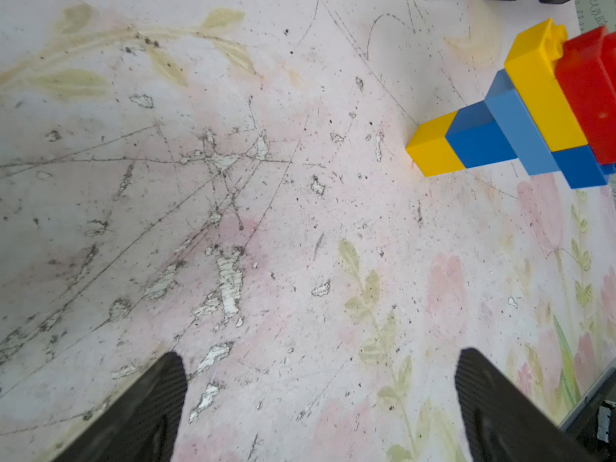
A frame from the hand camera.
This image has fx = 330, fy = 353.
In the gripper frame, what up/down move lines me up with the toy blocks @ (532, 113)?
Up: 3.6 centimeters
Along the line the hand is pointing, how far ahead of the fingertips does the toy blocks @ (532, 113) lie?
Around 12.8 centimeters
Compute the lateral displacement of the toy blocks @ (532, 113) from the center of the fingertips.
Right: 12.5 centimeters
